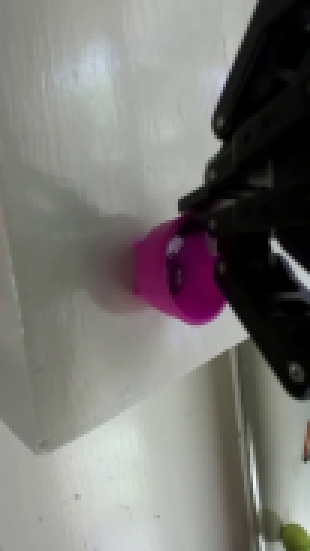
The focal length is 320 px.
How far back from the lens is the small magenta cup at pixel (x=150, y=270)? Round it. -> 16 cm
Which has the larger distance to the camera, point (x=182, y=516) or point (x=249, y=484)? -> point (x=249, y=484)
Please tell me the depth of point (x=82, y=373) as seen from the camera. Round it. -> 15 cm
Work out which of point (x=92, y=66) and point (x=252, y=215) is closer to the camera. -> point (x=252, y=215)
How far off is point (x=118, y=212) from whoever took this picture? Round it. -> 17 cm
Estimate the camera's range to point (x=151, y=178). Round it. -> 19 cm
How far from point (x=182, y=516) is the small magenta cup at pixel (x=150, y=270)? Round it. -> 53 cm
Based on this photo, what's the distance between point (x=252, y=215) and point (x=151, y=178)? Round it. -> 11 cm
